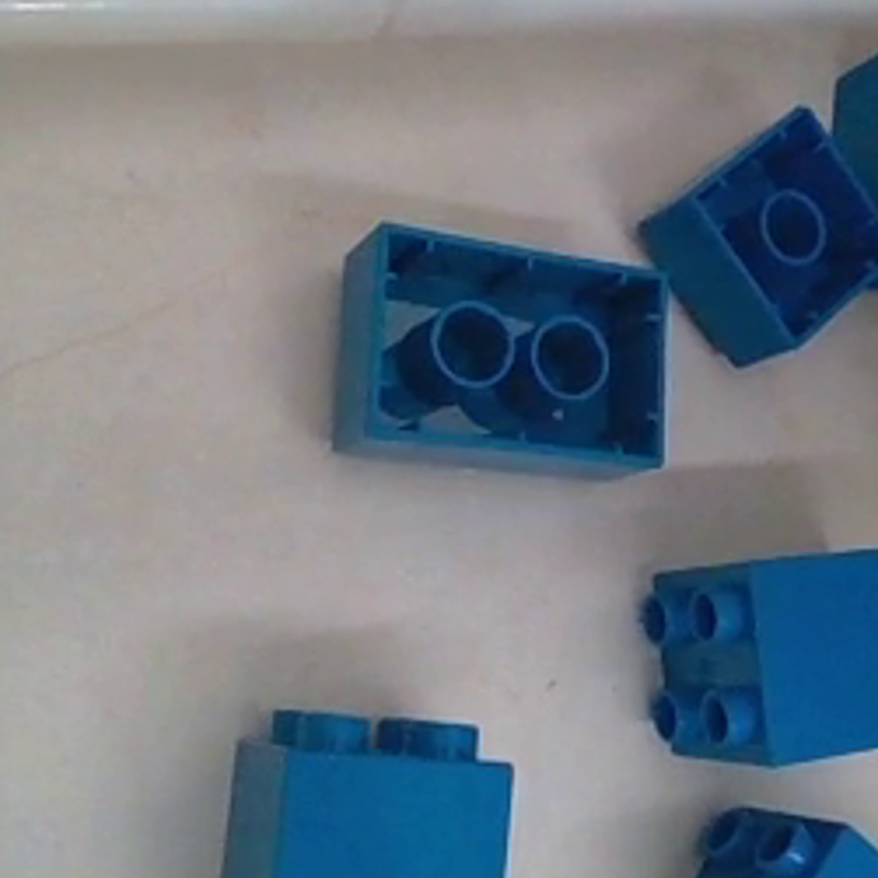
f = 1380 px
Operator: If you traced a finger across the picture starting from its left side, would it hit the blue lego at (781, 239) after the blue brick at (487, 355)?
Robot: yes
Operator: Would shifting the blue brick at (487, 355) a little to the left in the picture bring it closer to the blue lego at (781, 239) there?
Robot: no
